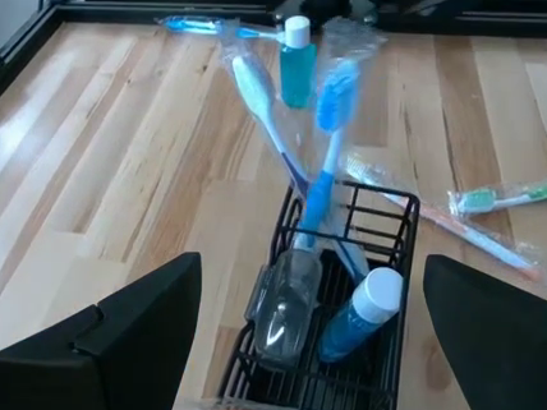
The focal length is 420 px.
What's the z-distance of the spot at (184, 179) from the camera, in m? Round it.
about 0.39 m
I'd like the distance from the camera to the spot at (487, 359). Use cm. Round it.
about 8 cm
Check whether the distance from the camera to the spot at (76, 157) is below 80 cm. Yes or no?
yes
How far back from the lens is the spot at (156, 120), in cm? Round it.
about 44 cm
